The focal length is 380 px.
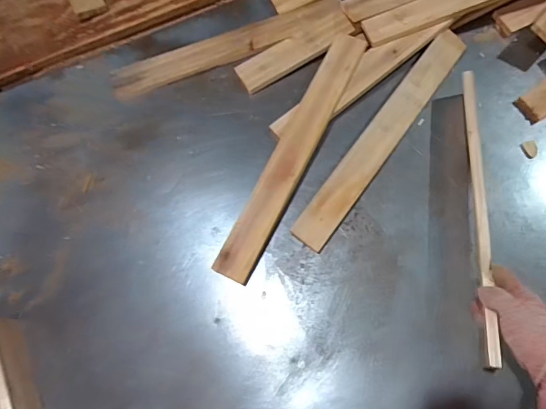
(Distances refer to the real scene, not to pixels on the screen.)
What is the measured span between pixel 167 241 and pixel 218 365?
0.716 ft

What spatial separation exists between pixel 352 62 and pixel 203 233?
1.306 feet

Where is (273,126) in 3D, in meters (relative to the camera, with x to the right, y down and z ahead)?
(0.004, -0.139, 0.684)

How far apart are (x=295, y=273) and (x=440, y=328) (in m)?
0.24

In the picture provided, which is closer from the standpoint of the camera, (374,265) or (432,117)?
(374,265)

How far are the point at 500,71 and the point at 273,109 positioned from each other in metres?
0.45

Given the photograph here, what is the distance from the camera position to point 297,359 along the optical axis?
568 millimetres

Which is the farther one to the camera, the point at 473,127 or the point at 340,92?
the point at 340,92

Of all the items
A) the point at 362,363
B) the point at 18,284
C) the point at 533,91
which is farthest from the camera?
the point at 18,284

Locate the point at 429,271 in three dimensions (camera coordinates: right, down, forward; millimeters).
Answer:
(254, 109, 576)

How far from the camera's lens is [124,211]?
26.96 inches

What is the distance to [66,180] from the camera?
27.64 inches

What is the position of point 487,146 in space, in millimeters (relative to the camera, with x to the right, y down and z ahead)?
(386, -105, 628)

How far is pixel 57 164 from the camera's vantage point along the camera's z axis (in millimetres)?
709

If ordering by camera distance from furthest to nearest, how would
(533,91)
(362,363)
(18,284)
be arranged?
1. (18,284)
2. (533,91)
3. (362,363)

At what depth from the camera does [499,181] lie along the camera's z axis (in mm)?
611

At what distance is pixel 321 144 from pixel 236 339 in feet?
1.17

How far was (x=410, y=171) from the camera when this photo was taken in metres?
0.64

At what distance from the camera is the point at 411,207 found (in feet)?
2.03

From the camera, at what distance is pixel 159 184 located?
685 mm

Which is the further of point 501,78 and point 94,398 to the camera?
point 501,78

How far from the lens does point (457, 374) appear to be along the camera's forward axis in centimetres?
52.0

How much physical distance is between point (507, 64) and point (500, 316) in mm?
508
